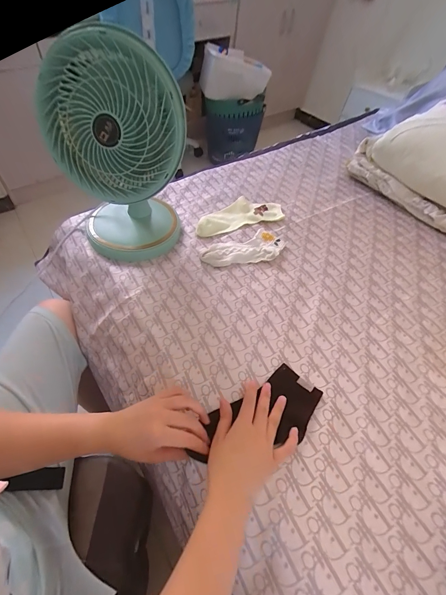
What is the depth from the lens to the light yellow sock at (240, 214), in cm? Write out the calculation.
Edges: (196, 225), (280, 205)
True size across the view ≈ 21.3 cm
Size in pixels = √((280 - 196)² + (225 - 205)²) = 86 px
Focal length ≈ 270 px
Distance = focal length · true size / size in pixels = 270 · 21.3 / 86 = 66.9 cm
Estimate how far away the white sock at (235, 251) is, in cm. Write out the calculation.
Edges: (206, 263), (281, 239)
True size across the view ≈ 17.5 cm
Size in pixels = √((281 - 206)² + (263 - 239)²) = 79 px
Distance = focal length · true size / size in pixels = 270 · 17.5 / 79 = 59.8 cm
